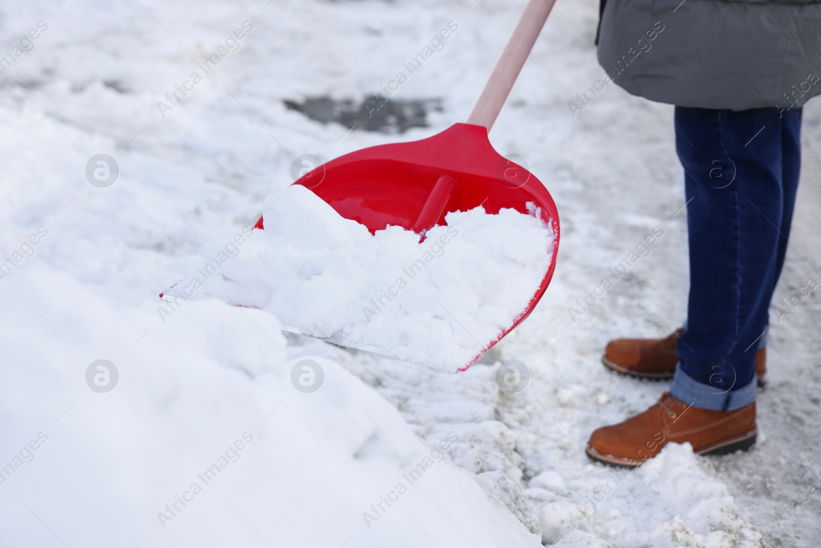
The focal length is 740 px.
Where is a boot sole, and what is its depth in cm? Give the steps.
Location: (704, 451)
Endpoints: (588, 457), (754, 441)
Span in pixels = √((754 − 588)² + (457 − 441)²) = 167 px
Real span ≈ 26.7 cm
Distance from the camera = focal length × real span ÷ span in pixels = 740 × 26.7 ÷ 167 = 118.3 cm
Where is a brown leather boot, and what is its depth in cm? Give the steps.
Location: (673, 430)
Endpoints: (588, 443), (754, 421)
Span in pixels = √((754 − 588)² + (443 − 421)²) = 167 px
Real span ≈ 26.5 cm
Distance from the camera = focal length × real span ÷ span in pixels = 740 × 26.5 ÷ 167 = 117.4 cm
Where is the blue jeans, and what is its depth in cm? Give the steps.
Location: (732, 242)
Endpoints: (715, 408), (747, 112)
Span in pixels = √((747 − 715)² + (408 − 112)²) = 298 px
Real span ≈ 43.9 cm
Distance from the camera = focal length × real span ÷ span in pixels = 740 × 43.9 ÷ 298 = 109.0 cm
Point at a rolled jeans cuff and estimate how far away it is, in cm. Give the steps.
Location: (710, 394)
Endpoints: (670, 387), (755, 400)
Span in pixels = √((755 − 670)² + (400 − 387)²) = 86 px
Real span ≈ 13.5 cm
Distance from the camera = focal length × real span ÷ span in pixels = 740 × 13.5 ÷ 86 = 116.2 cm
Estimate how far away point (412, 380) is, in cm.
129.8
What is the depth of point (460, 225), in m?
1.058
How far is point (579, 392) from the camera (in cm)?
132.7
